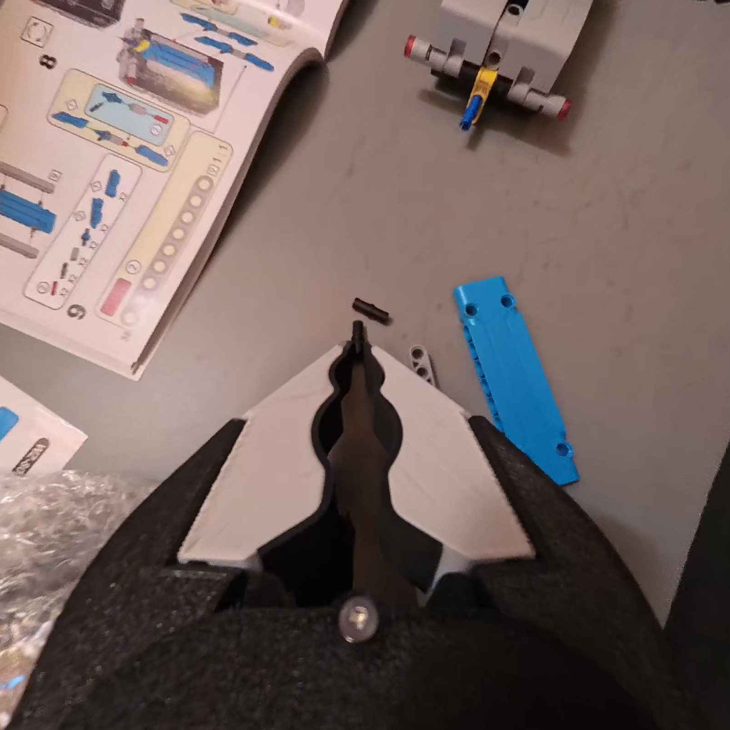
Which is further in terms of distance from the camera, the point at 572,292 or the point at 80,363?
the point at 572,292

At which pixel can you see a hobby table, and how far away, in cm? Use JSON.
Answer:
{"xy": [542, 208], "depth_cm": 18.0}

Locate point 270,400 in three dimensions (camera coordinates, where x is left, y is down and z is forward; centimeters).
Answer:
(2.6, 1.0, 10.1)

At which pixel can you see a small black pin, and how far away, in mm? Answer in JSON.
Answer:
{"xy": [358, 333], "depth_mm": 153}

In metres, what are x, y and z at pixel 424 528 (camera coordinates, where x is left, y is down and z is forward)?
(-0.011, 0.030, 0.066)

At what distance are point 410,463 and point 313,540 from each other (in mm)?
26

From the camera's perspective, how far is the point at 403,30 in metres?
0.204

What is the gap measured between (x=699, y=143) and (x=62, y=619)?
298 millimetres

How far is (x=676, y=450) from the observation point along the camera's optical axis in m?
0.152

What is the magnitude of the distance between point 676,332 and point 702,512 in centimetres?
7.6

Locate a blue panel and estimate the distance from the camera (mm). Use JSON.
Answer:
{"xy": [513, 379], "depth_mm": 149}

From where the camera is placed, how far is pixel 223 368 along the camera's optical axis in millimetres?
152

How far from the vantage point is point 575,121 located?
194 millimetres

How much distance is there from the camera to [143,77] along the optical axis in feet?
0.547

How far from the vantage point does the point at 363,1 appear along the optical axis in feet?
0.682

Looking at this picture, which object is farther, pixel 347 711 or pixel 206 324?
pixel 206 324

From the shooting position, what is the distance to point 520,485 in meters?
0.076

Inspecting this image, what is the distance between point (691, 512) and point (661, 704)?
13.8cm

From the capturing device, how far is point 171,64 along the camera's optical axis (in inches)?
6.59

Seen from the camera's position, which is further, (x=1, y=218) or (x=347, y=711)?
(x=1, y=218)
